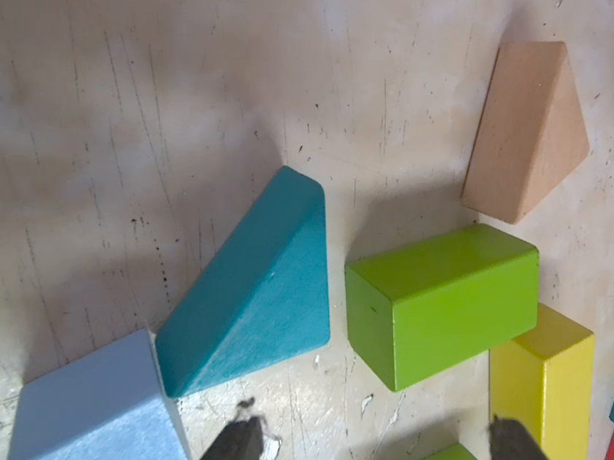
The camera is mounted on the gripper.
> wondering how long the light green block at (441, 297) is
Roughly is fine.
about 0.07 metres
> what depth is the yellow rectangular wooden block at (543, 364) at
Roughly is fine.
about 0.18 metres
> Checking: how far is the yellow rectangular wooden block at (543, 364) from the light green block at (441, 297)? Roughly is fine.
about 0.06 metres
